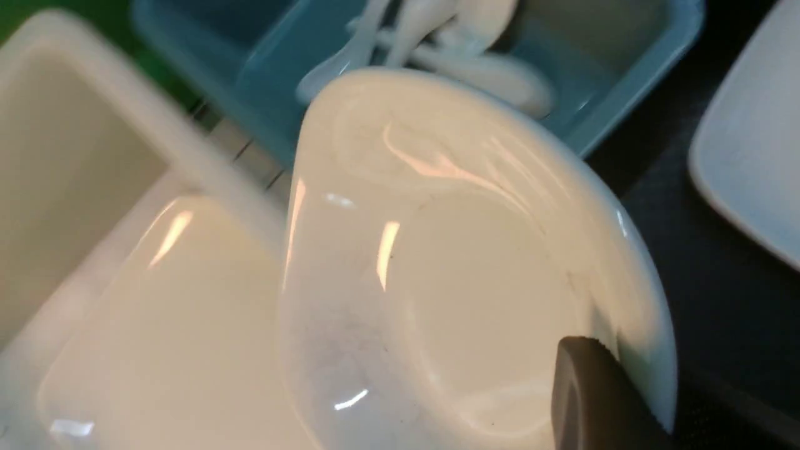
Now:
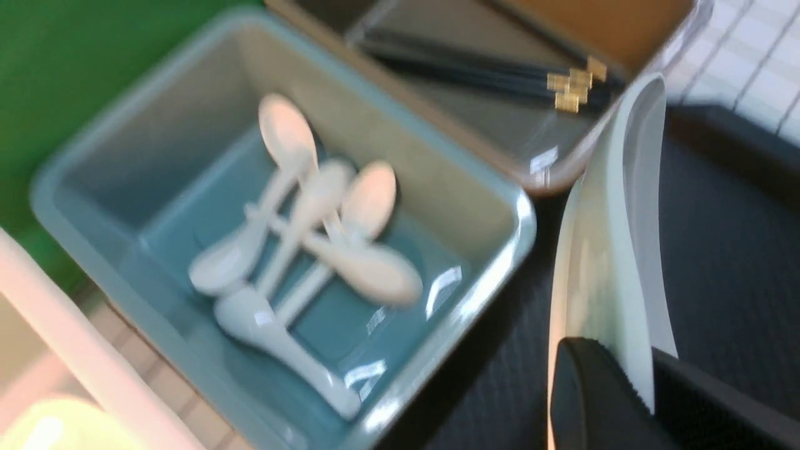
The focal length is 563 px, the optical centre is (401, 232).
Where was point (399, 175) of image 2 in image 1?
out of view
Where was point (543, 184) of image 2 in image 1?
out of view
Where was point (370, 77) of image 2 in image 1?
out of view
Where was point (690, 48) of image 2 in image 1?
out of view
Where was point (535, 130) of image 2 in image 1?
out of view
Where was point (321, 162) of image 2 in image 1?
out of view
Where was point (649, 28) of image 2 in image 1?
out of view
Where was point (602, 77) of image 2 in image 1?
out of view
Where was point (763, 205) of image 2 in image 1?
out of view
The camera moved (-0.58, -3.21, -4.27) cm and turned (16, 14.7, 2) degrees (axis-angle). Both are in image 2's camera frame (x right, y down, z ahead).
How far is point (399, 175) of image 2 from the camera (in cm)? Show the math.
Same point in image 1: out of view, so can't triangulate
Depth ≈ 45.1 cm
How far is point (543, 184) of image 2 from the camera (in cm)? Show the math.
Same point in image 1: out of view, so can't triangulate
Depth ≈ 38.0 cm
